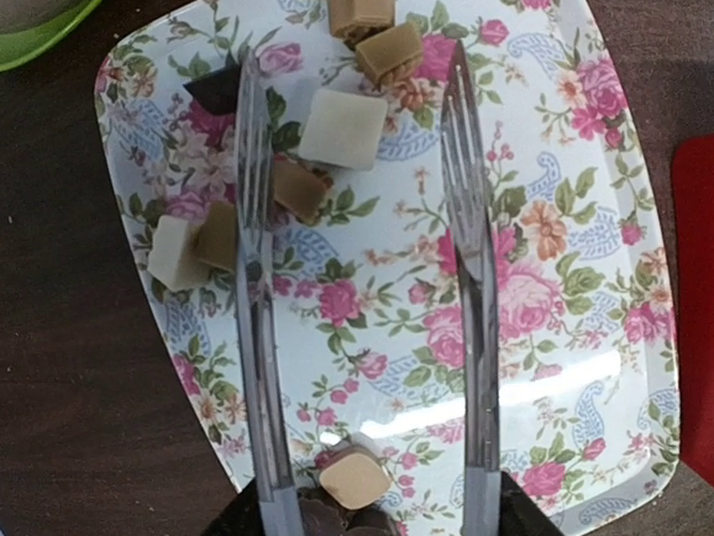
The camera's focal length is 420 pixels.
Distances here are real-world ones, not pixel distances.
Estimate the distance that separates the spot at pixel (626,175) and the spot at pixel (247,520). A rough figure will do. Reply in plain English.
Roughly 0.18 meters in a straight line.
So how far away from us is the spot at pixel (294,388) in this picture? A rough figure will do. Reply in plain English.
That's 0.17 meters.
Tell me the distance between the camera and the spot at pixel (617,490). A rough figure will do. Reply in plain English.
The camera is 0.17 meters from the spot at pixel (617,490).
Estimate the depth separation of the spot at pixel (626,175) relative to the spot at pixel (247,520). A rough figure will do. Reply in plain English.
It's 0.08 meters deeper.
